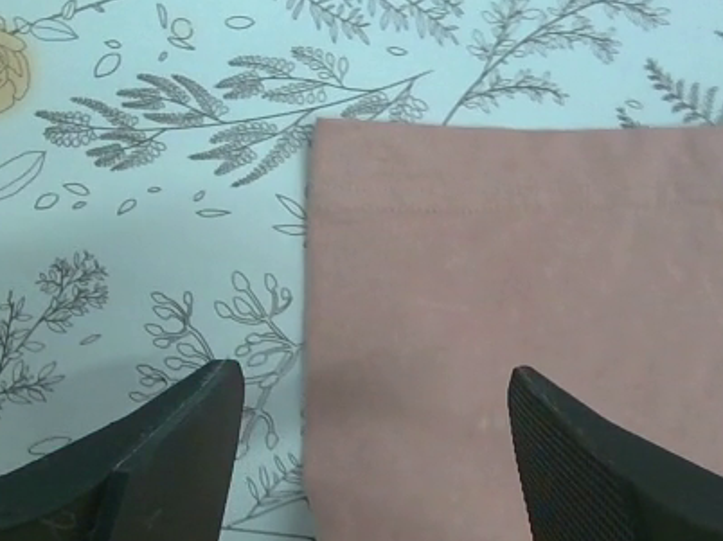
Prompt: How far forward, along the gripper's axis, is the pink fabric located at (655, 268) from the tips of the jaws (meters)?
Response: around 0.072 m

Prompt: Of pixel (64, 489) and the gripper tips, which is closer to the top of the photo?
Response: the gripper tips

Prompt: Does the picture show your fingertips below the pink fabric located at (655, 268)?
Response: yes

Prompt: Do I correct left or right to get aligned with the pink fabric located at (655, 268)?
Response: right

